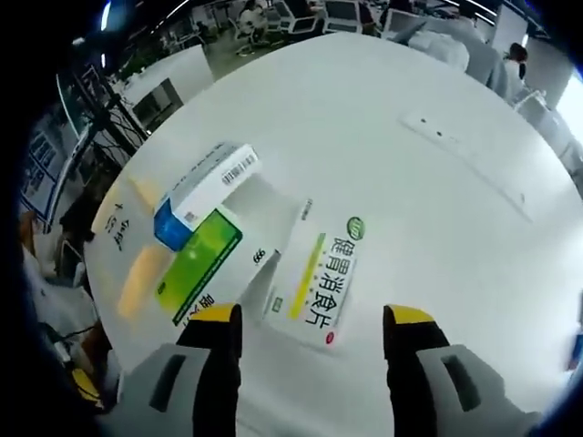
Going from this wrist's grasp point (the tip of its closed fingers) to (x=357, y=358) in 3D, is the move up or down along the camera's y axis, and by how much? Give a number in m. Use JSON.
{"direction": "down", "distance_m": 0.064}

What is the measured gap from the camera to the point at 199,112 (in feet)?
0.978

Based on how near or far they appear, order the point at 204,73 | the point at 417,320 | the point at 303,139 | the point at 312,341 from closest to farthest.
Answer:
the point at 417,320, the point at 312,341, the point at 303,139, the point at 204,73

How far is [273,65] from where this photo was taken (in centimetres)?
36.6

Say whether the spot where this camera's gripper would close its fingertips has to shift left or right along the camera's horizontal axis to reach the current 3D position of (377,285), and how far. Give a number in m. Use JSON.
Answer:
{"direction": "right", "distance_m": 0.048}

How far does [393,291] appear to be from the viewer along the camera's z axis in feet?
0.511

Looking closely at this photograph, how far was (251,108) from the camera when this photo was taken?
0.906 feet

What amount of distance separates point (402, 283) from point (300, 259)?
9.7cm

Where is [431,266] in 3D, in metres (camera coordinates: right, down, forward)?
(0.119, 0.044, 0.161)

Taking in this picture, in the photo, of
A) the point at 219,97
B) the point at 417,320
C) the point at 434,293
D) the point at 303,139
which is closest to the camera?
the point at 417,320

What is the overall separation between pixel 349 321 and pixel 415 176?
177 millimetres

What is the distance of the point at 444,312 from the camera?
0.141m

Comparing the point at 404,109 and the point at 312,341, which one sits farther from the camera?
the point at 404,109

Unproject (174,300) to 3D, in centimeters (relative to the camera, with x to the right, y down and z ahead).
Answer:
(-12.8, 7.4, 13.7)

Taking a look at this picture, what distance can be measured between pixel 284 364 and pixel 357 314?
80mm

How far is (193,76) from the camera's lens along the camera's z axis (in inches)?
41.98

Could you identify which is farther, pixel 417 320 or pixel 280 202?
pixel 280 202

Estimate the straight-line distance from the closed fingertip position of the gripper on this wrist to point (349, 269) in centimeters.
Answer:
2.9

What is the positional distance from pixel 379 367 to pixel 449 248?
0.452 ft

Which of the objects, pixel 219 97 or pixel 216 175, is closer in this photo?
pixel 216 175

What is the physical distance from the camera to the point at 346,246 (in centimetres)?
14.6

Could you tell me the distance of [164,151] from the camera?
26.1 centimetres

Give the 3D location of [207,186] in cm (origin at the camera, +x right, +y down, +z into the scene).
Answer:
(-9.5, -3.3, 15.7)

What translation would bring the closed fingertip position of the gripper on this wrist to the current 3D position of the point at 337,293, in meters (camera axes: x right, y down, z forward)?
(0.008, -0.003, 0.005)

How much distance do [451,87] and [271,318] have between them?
61.5 centimetres

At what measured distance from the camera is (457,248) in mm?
164
